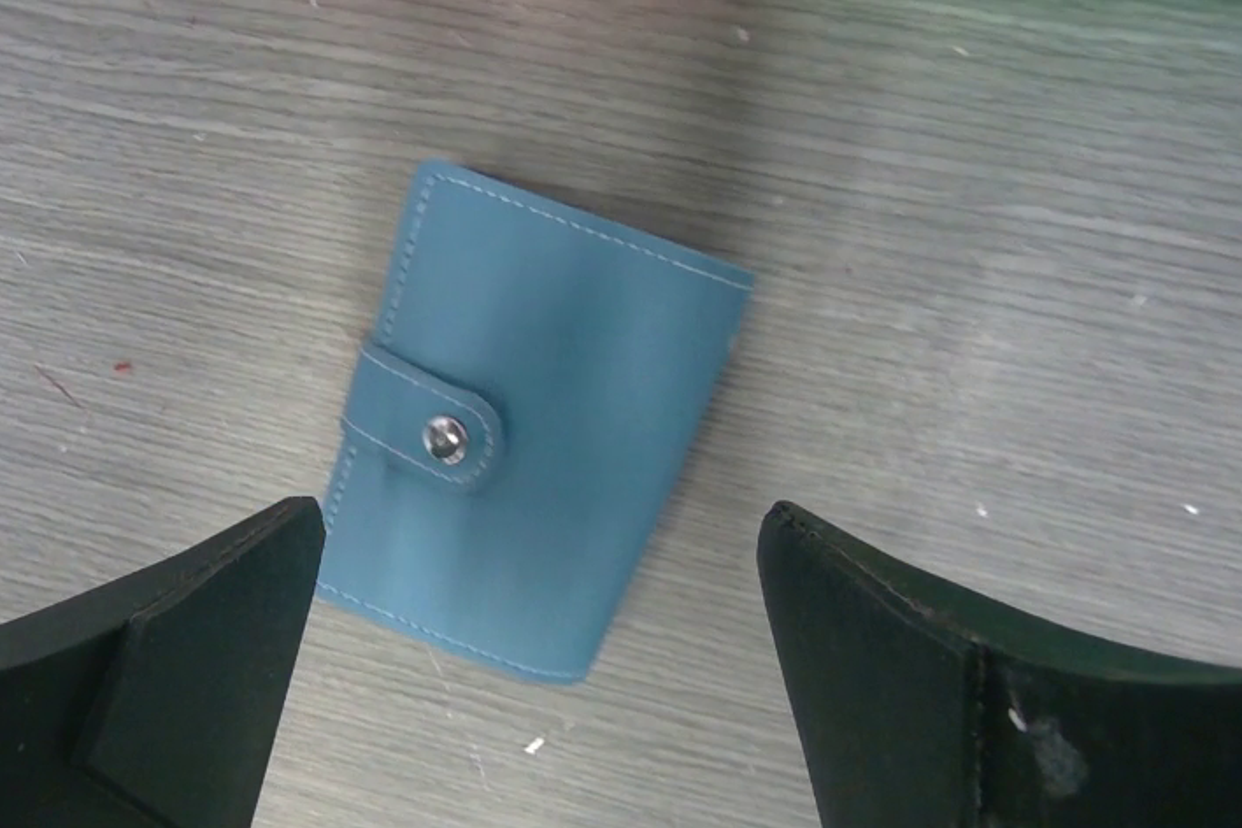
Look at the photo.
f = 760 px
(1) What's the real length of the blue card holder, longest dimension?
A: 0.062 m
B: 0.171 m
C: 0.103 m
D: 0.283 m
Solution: C
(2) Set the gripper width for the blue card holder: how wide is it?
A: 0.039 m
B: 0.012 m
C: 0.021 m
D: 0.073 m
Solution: D
